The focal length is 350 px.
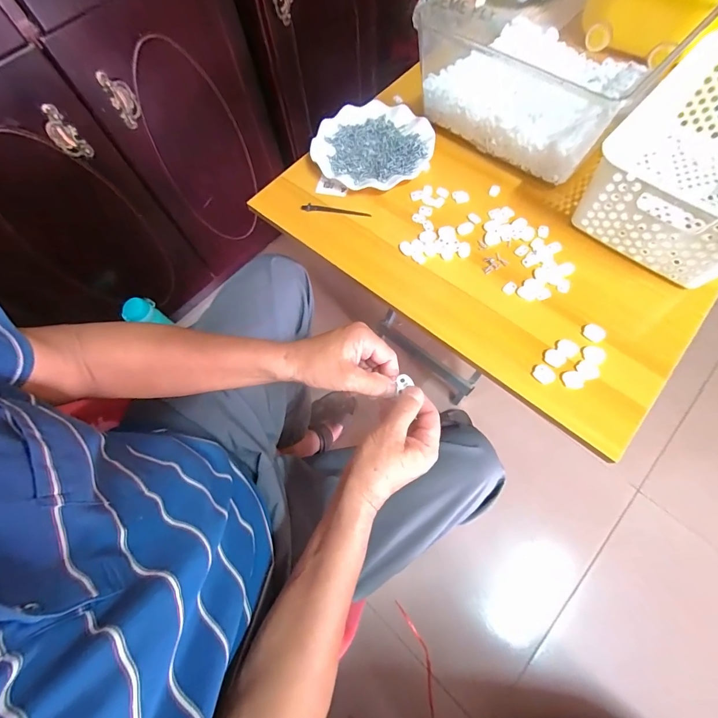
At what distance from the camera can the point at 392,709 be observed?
0.689 m

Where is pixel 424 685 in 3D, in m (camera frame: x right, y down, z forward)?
(0.131, 0.658, 0.706)

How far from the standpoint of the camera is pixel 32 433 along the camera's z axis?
0.234 metres

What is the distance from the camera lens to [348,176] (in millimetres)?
532

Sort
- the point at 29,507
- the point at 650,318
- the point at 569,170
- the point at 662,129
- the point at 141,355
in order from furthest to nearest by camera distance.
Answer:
1. the point at 662,129
2. the point at 569,170
3. the point at 650,318
4. the point at 141,355
5. the point at 29,507

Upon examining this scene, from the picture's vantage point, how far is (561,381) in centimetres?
40.9

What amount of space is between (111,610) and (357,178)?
553 millimetres

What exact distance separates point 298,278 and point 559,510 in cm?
79.1

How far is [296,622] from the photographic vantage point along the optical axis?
0.298m

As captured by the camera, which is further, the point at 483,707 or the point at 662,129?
the point at 483,707

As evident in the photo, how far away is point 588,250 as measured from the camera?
476 millimetres

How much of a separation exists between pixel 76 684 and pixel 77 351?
26.3 centimetres

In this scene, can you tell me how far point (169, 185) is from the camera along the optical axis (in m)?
0.760

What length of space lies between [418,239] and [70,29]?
0.583 m

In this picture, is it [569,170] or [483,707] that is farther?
[483,707]

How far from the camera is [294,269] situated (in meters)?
0.587

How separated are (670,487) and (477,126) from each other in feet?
3.271

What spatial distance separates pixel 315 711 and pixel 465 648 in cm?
62.8

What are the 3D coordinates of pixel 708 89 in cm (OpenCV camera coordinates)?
(49.6, -38.3, 49.8)

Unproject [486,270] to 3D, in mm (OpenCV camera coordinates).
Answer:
(173, -120, 476)

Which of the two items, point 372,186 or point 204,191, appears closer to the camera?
point 372,186

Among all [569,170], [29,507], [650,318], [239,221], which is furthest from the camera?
[239,221]

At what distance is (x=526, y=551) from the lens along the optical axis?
81.6cm
